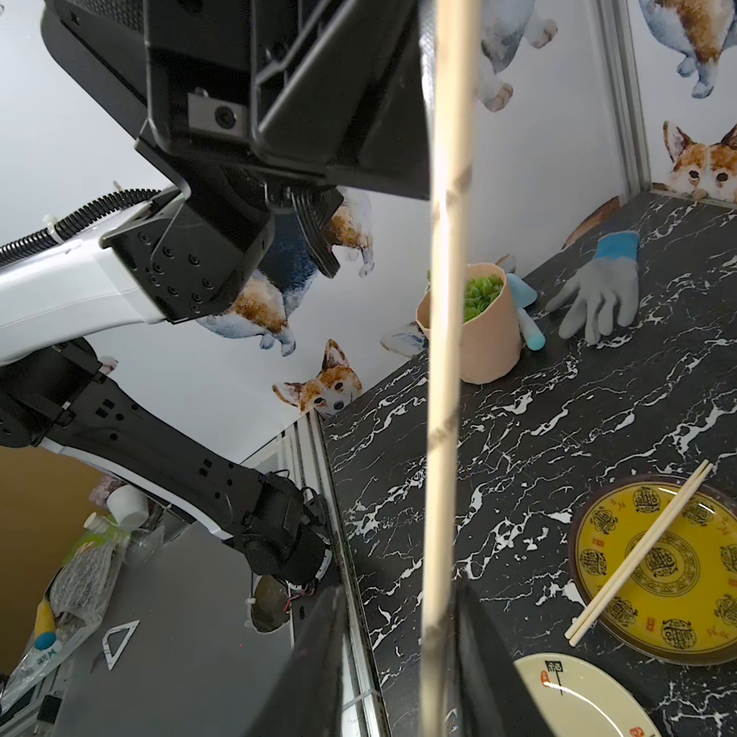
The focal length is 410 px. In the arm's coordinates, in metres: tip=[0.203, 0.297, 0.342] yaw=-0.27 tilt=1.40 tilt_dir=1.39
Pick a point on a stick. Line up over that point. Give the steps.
Stick: at (589, 615)
Where the gripper would land: below the image
Gap right in the image ≈ 0.012 m
Gap up in the image ≈ 0.113 m
Image right, in the arm's axes = (cos(yaw), sin(yaw)) = (cos(-0.27), sin(-0.27)) = (0.964, -0.267)
Image up, in the arm's axes = (-sin(yaw), cos(yaw)) = (0.267, 0.964)
Move = gap right × image right + gap up × image up = 0.012 × (0.964, -0.267) + 0.113 × (0.267, 0.964) = (0.042, 0.106) m
Goal = tip + move = (0.203, 0.297) + (0.042, 0.106) = (0.245, 0.403) m
Distance to move = √(0.042² + 0.106²) = 0.114 m
Lined up to begin with (within 0.02 m)? 0.114 ≥ 0.02, so no
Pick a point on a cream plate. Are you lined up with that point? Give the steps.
Cream plate: at (585, 704)
Where the gripper would land: below the image
Gap right in the image ≈ -0.013 m
Gap up in the image ≈ 0.064 m
Image right, in the arm's axes = (cos(yaw), sin(yaw)) = (cos(-0.27), sin(-0.27)) = (0.964, -0.267)
Image up, in the arm's axes = (-sin(yaw), cos(yaw)) = (0.267, 0.964)
Move = gap right × image right + gap up × image up = -0.013 × (0.964, -0.267) + 0.064 × (0.267, 0.964) = (0.005, 0.065) m
Goal = tip + move = (0.203, 0.297) + (0.005, 0.065) = (0.208, 0.362) m
Distance to move = √(0.005² + 0.065²) = 0.065 m
Lined up (within 0.02 m)? 0.065 ≥ 0.02, so no
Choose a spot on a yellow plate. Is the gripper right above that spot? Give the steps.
Yellow plate: at (696, 607)
Where the gripper would land: below the image
Gap right in the image ≈ 0.091 m
Gap up in the image ≈ 0.111 m
Image right, in the arm's axes = (cos(yaw), sin(yaw)) = (cos(-0.27), sin(-0.27)) = (0.964, -0.267)
Image up, in the arm's axes = (-sin(yaw), cos(yaw)) = (0.267, 0.964)
Move = gap right × image right + gap up × image up = 0.091 × (0.964, -0.267) + 0.111 × (0.267, 0.964) = (0.117, 0.083) m
Goal = tip + move = (0.203, 0.297) + (0.117, 0.083) = (0.320, 0.380) m
Distance to move = √(0.117² + 0.083²) = 0.143 m
Lined up (within 0.02 m)? 0.143 ≥ 0.02, so no
